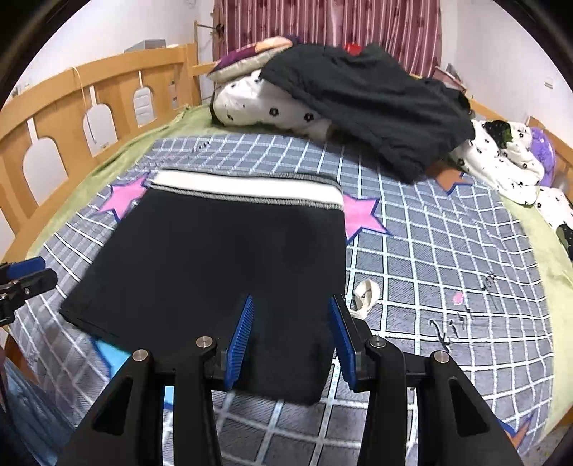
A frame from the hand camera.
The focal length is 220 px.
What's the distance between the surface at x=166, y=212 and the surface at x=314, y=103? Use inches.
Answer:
approx. 15.0 in
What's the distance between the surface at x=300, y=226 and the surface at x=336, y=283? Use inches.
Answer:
approx. 2.8 in
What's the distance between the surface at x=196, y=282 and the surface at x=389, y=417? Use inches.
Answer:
approx. 7.6 in
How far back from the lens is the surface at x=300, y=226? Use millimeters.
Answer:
approx. 229 mm
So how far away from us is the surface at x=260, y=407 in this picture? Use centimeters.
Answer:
approx. 15.1 cm
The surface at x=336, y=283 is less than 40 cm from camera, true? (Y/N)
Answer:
Y
